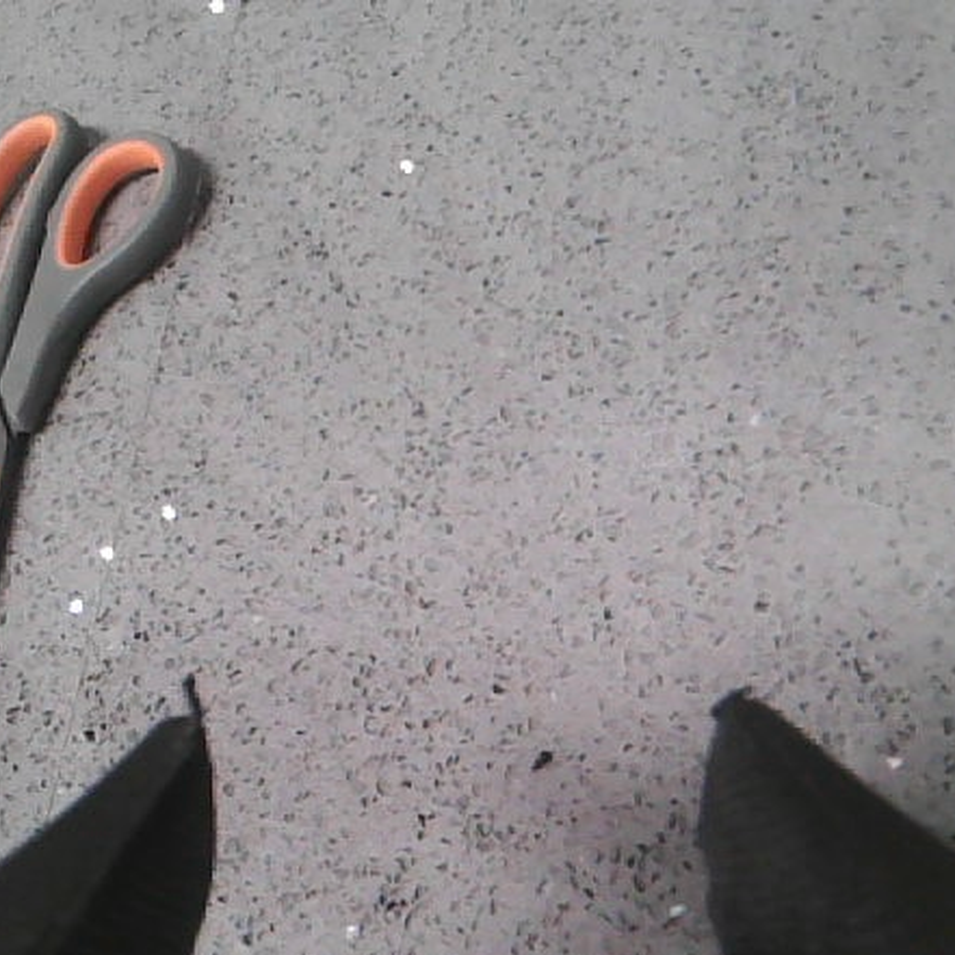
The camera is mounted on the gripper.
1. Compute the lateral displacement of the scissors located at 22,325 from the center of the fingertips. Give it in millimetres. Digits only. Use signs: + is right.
-120
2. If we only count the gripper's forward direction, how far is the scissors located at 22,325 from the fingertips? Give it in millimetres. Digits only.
195
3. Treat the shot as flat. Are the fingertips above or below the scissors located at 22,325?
below
